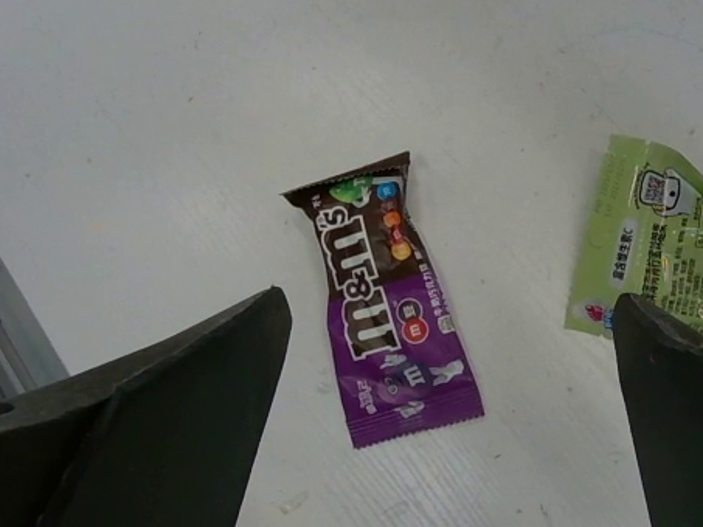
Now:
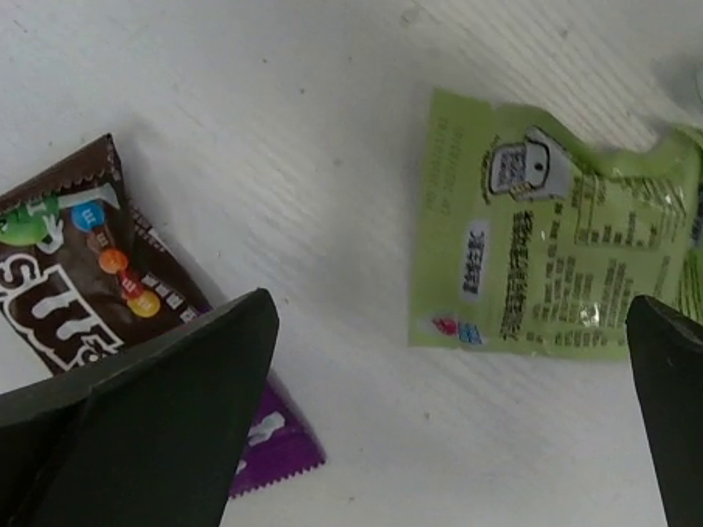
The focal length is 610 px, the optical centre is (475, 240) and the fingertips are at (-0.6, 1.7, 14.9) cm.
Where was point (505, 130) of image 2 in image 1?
[653, 160]
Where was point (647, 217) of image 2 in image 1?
out of view
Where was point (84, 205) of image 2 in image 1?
[386, 184]
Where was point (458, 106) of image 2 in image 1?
[625, 143]
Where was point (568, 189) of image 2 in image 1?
[692, 207]
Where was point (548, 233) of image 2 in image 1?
[676, 238]
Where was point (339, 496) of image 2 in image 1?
[488, 451]
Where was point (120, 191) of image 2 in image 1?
[404, 187]
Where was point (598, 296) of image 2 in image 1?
out of view
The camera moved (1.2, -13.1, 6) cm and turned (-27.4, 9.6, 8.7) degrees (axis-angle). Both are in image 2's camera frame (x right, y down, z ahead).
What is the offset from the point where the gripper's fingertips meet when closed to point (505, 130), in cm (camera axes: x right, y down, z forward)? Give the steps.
Same point in image 1: (653, 160)
Lens distortion: small
Corrected for the turn = (653, 160) rotated by (27.4, -9.6, -8.7) degrees = (529, -200)
Parallax in y = -200 − 130 = -330 px
Pixels from centre = -200 − 240 = -440 px
Depth = (focal length × move down − pixels from centre × move ahead) / parallax = (610 × (-13.1) − (-440) × 6) / (-330) = (-7991 − (-2640)) / (-330) = -5351 / (-330) = 16.2 cm
Right of the camera = (x − centre x) × depth / focal length = (505 − 475) × 16.2 / 610 = 0.8 cm
Down from the camera = (y − centre y) × depth / focal length = (130 − 240) × 16.2 / 610 = -2.9 cm
Offset = (right, down, depth) − fingertips = (0.8, -2.9, 16.2) − (-0.6, 1.7, 14.9) = (1.4, -4.6, 1.3) cm
Would the fingertips close on that exact spot? no
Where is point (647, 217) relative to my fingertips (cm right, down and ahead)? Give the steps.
Same point in image 1: out of view, so can't triangulate
Depth by eye ≈ 17.6 cm
Right of the camera = (x − centre x) × depth / focal length = (647 − 475) × 17.6 / 610 = 5.0 cm
Down from the camera = (y − centre y) × depth / focal length = (217 − 240) × 17.6 / 610 = -0.7 cm
Offset = (right, down, depth) − fingertips = (5.0, -0.7, 17.6) − (-0.6, 1.7, 14.9) = (5.6, -2.4, 2.7) cm
Would the fingertips close on that exact spot? no
